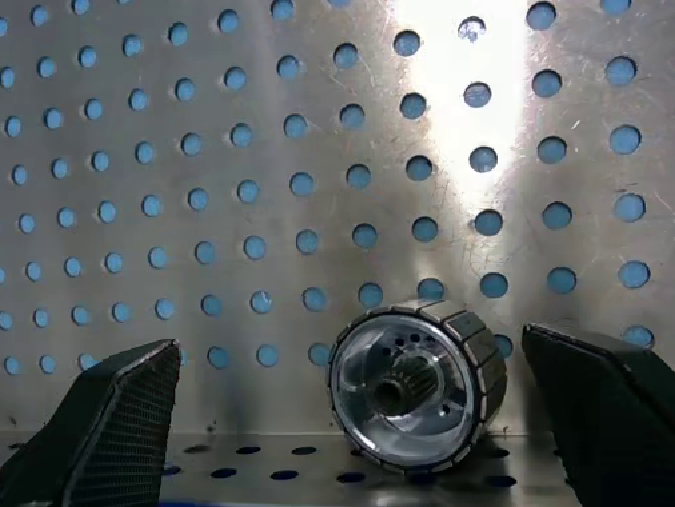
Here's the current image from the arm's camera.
- How far does the point at <132, 194> lie from the point of view of this shot? Give it in centimetres. Digits only.
= 15.7
- Guess how far the point at <647, 127> is from the lens. Give it in centimetres. Digits only.
= 12.1
- Can you tell if the point at <335, 223> is more than 20 centimeters away from the camera? Return a boolean.
= false
- Please estimate how far the point at <215, 275> lies from the point at <170, 316>. Give it in centimetres. Digits only.
= 2.1
- Tell me the depth offset from the point at <504, 460> to the point at <27, 347>. Give it in centimetres. Digits only.
= 5.1
- What is the depth value of the point at <170, 316>? Give it in centimetres. Digits only.
= 15.6
- Please verify whether the lens is less than 10 centimeters from the point at <215, 275>. Return a boolean.
= false
